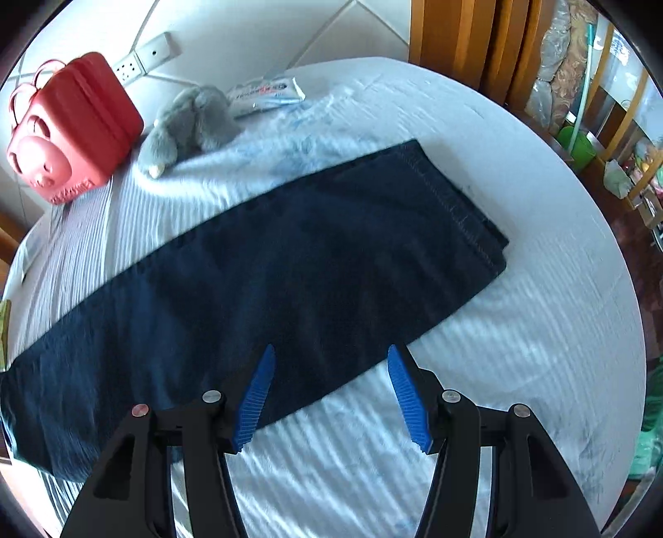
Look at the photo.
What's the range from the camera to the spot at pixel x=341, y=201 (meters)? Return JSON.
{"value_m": 0.201}

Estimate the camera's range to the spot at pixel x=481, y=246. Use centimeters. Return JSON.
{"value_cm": 17.5}

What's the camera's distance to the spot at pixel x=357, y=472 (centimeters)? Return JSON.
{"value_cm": 12.6}

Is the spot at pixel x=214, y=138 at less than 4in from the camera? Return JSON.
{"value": false}

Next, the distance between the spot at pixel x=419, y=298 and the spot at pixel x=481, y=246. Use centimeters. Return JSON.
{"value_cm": 7.2}

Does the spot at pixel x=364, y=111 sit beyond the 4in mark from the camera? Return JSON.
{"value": true}

